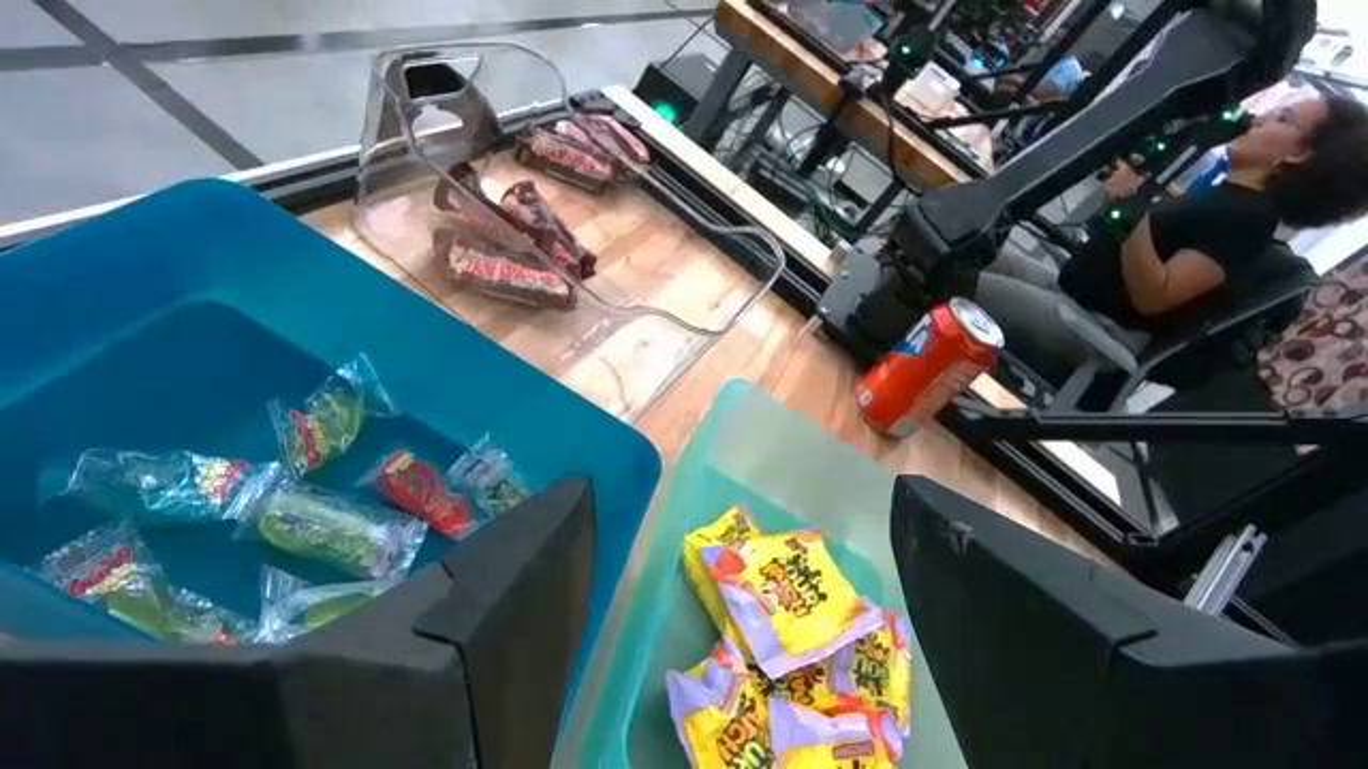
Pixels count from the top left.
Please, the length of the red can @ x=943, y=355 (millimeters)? 130 mm
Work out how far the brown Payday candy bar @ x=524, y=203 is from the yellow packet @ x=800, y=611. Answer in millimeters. 330 mm
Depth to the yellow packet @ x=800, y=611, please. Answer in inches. 14.8 in
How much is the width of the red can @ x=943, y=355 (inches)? 2.4 in
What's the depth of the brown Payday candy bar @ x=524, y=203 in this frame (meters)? 0.492 m
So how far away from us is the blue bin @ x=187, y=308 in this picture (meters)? 0.338 m
